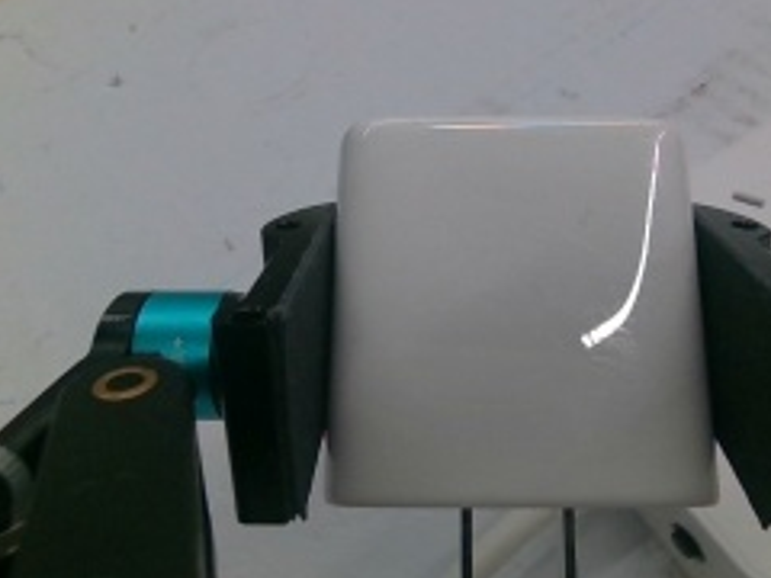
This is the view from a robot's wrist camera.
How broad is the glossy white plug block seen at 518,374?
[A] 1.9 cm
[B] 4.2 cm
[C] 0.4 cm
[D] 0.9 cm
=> [B]
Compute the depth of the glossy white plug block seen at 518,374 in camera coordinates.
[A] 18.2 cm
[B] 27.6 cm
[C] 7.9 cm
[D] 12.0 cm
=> [C]
